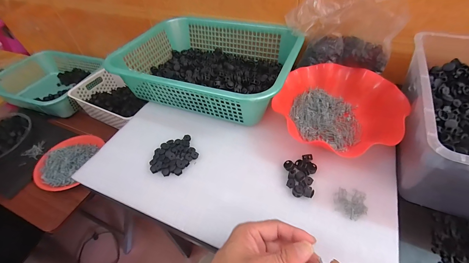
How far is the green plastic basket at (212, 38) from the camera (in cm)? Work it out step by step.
Edges: (117, 49), (280, 90)
True size ≈ 39.6 cm
Size in pixels = sqrt((280 - 117)^2 + (90 - 49)^2) = 168 px
Focal length ≈ 230 px
Distance = focal length * true size / size in pixels = 230 * 39.6 / 168 = 54.2 cm
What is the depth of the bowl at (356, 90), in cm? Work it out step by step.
Edges: (274, 96), (401, 140)
True size ≈ 25.6 cm
Size in pixels = sqrt((401 - 274)^2 + (140 - 96)^2) = 134 px
Distance = focal length * true size / size in pixels = 230 * 25.6 / 134 = 43.9 cm
